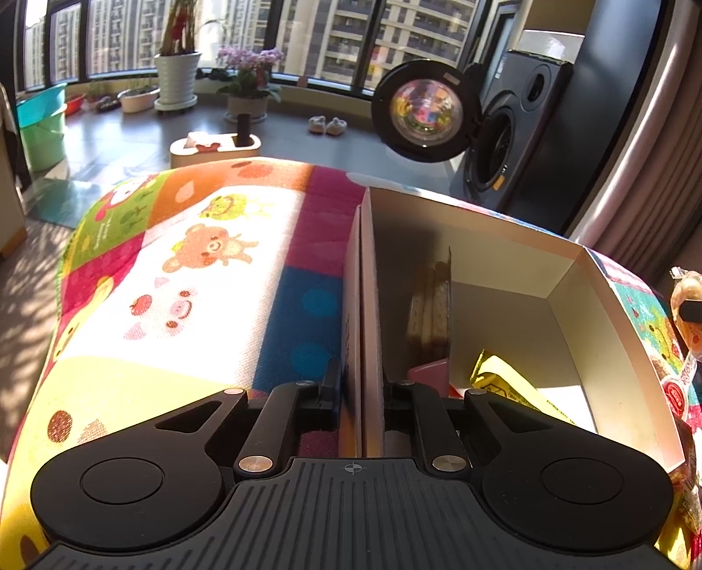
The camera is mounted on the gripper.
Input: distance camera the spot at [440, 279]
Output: ~0.199 meters
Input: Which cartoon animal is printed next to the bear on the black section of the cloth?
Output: The section with the bear is white, not black, and a pink pig-like animal is printed next to it.
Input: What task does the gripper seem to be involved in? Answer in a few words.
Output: Packing or unpacking a box
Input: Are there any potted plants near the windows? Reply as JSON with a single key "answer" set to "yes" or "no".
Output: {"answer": "yes"}
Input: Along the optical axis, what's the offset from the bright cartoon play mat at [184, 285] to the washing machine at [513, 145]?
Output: ~0.747 meters
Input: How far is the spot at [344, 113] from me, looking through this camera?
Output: ~2.043 meters
